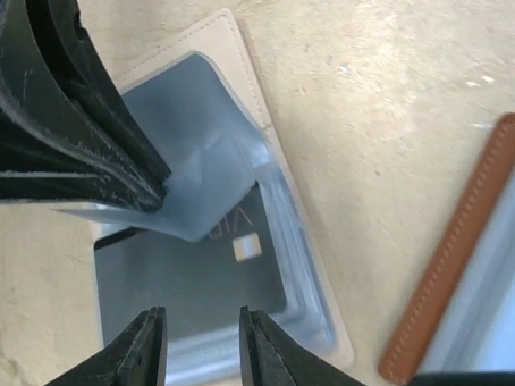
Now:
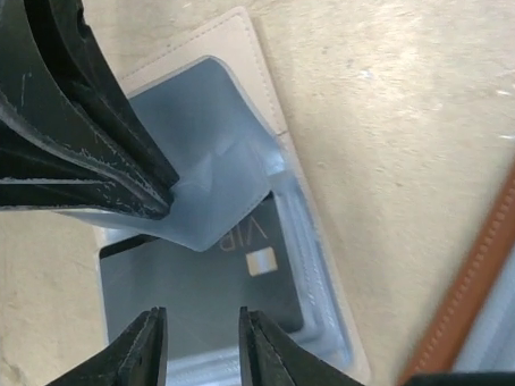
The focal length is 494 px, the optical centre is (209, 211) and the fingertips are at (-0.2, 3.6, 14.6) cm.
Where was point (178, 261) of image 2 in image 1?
[169, 250]
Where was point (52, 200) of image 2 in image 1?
[51, 194]
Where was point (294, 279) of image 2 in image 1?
[278, 263]
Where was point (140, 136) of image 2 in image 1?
[133, 132]
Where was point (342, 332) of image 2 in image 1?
[324, 313]
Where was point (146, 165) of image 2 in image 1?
[140, 160]
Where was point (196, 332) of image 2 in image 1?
[186, 316]
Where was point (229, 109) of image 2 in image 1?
[216, 105]
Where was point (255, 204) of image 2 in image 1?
[243, 195]
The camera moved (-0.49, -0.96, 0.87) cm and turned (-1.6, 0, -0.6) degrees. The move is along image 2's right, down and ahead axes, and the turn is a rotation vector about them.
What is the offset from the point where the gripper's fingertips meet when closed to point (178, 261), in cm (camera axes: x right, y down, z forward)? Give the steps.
Match in image 1: (169, 250)
Lens distortion: small
Without the rotation = (169, 250) rotated by (1.6, 0, 0.6) degrees = (169, 236)
Parallax in y = 236 − 261 = -25 px
Pixels from centre = 236 − 211 = 25 px
Depth = (focal length × move down − pixels from centre × move ahead) ÷ parallax = (494 × (-0.96) − 25 × 0.87) ÷ (-25) = (-474.24 − 21.75) ÷ (-25) = -495.99 ÷ (-25) = 19.8 cm
Right of the camera = (x − centre x) × depth ÷ focal length = (178 − 209) × 19.8 ÷ 494 = -1.2 cm
Down from the camera = (y − centre y) × depth ÷ focal length = (261 − 211) × 19.8 ÷ 494 = 2.0 cm
From the fingertips = (right, down, depth) − fingertips = (-1.2, 2.0, 19.8) − (-0.2, 3.6, 14.6) = (-1.0, -1.6, 5.2) cm
If I closed now, would that point be between the fingertips? no
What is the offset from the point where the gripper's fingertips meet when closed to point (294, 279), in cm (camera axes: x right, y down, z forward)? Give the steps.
Match in image 1: (278, 263)
Lens distortion: small
Without the rotation = (278, 263) rotated by (1.6, 0, 0.6) degrees = (277, 250)
Parallax in y = 250 − 279 = -29 px
Pixels from centre = 250 − 211 = 39 px
Depth = (focal length × move down − pixels from centre × move ahead) ÷ parallax = (494 × (-0.96) − 39 × 0.87) ÷ (-29) = (-474.24 − 33.93) ÷ (-29) = -508.17 ÷ (-29) = 17.5 cm
Right of the camera = (x − centre x) × depth ÷ focal length = (294 − 209) × 17.5 ÷ 494 = 3.0 cm
Down from the camera = (y − centre y) × depth ÷ focal length = (279 − 211) × 17.5 ÷ 494 = 2.4 cm
From the fingertips = (right, down, depth) − fingertips = (3.0, 2.4, 17.5) − (-0.2, 3.6, 14.6) = (3.2, -1.2, 2.9) cm
If I closed now, would that point be between the fingertips? no
